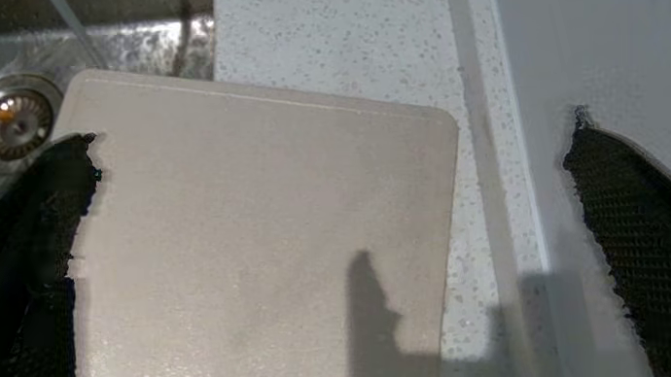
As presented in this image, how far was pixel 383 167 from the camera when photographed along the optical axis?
1.217ft

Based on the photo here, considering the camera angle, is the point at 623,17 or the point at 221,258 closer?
the point at 623,17

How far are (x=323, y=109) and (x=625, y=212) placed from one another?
0.294 meters

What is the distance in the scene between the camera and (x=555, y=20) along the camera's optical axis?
272 millimetres

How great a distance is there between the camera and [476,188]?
14.48 inches

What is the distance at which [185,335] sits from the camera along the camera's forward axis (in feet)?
1.109

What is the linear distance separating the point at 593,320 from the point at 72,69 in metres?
0.554

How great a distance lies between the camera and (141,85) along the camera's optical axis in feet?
1.268

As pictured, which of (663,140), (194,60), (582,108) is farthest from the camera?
(194,60)

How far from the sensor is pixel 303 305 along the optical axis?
34.5 centimetres

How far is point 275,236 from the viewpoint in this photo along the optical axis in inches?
14.06

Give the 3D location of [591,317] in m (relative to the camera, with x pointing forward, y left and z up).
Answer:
(0.261, -0.102, -0.052)

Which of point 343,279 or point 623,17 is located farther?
point 343,279

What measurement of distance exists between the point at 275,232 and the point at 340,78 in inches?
4.25

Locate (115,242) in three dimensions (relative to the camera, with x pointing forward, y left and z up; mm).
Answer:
(355, 130, -32)

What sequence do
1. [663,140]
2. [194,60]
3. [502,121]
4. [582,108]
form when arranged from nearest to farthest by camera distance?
[663,140] → [582,108] → [502,121] → [194,60]

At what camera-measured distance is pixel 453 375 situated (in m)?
0.336

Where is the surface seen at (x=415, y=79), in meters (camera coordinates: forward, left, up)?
(0.391, -0.048, 0.068)

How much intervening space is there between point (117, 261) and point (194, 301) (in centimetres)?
5.2

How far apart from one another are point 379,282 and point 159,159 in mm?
150

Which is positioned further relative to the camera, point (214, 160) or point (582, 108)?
point (214, 160)

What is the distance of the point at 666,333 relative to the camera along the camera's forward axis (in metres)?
0.087

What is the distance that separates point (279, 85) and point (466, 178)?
0.128 m
